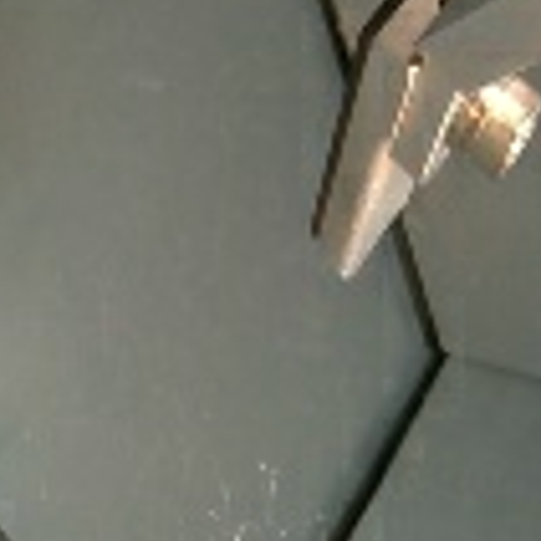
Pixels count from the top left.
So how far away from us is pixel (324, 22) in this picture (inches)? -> 13.4 inches
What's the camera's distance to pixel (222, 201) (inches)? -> 12.0 inches
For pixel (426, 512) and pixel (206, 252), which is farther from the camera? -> Pixel (426, 512)
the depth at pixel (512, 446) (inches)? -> 15.7 inches
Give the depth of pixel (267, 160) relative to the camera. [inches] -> 12.7 inches
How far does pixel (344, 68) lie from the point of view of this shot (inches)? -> 13.9 inches
